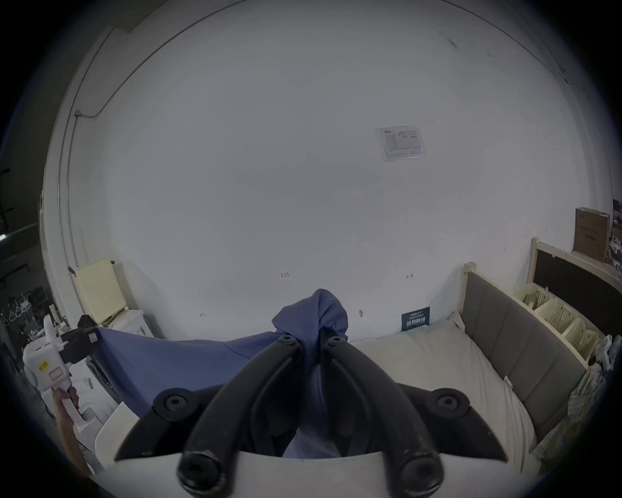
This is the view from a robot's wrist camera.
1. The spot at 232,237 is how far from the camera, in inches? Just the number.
34.1
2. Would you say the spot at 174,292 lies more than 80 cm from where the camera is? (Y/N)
Y
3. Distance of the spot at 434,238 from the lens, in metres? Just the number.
0.762
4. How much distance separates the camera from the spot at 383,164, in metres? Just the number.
0.715
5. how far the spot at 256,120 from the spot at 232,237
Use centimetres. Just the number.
58.6
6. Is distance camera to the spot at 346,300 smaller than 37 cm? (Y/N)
N
